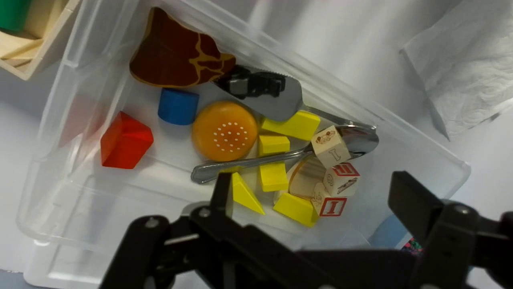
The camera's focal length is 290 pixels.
distance from the spatula at (280, 98) to the toy bun at (224, 132) is roughly 6.8 cm
distance from the translucent container at (52, 177) to the letter block at (330, 149) is roughly 29.8 cm
distance from the toy steak at (172, 52) to the red block at (126, 141) is roughly 9.1 cm
The real width of the red block at (126, 141) is roughly 4.3 cm.
In the comparison between the toy steak and the translucent container, the closer to the camera is the toy steak.
